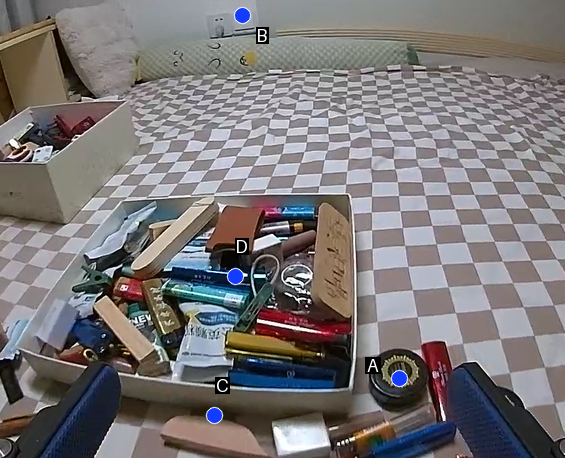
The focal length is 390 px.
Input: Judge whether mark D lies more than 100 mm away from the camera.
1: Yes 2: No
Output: 1: Yes
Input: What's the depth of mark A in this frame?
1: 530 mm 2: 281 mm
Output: 2: 281 mm
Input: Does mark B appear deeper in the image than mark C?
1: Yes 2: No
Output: 1: Yes
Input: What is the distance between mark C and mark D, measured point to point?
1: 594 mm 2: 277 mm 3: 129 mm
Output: 3: 129 mm
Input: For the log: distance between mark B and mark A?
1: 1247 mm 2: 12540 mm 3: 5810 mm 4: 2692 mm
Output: 1: 1247 mm
